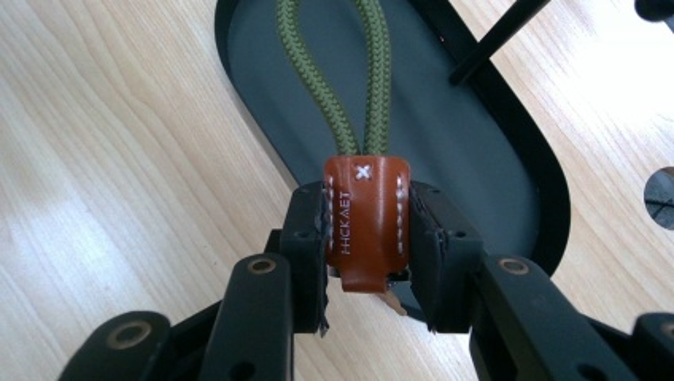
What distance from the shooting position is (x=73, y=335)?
0.760 feet

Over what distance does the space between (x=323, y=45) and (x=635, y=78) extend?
0.245 metres

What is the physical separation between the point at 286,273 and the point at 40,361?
0.265m

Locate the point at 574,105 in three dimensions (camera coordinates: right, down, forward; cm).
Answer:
(18.5, -6.7, 26.5)

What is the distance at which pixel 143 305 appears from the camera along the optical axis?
23.6 centimetres

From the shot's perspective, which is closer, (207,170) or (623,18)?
(207,170)

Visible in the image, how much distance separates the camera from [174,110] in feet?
0.813

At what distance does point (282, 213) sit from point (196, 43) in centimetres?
14.1

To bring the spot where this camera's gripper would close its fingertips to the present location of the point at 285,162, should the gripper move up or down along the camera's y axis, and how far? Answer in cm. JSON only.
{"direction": "up", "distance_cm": 2.9}

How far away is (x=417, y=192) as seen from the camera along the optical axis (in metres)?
0.098

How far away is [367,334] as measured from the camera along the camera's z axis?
9.53 inches

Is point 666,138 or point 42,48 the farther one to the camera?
point 666,138

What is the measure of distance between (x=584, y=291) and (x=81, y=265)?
36.1 centimetres

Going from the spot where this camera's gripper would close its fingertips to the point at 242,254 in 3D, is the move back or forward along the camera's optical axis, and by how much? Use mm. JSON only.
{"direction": "forward", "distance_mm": 129}

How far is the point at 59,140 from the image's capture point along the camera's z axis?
0.793 feet

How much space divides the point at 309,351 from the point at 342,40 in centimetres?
22.7

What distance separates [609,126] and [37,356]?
44.3 centimetres

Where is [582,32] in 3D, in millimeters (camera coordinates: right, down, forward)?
(195, -126, 270)

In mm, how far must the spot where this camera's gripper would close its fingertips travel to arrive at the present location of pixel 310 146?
147

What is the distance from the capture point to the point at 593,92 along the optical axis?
267 millimetres

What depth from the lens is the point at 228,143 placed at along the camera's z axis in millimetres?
248

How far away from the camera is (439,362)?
24.3cm

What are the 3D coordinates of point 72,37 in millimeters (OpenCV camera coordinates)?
(-191, -112, 248)

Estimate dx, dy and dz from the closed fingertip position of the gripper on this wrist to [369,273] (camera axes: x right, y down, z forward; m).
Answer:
(0.000, 0.014, -0.017)

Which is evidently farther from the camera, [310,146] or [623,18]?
[623,18]
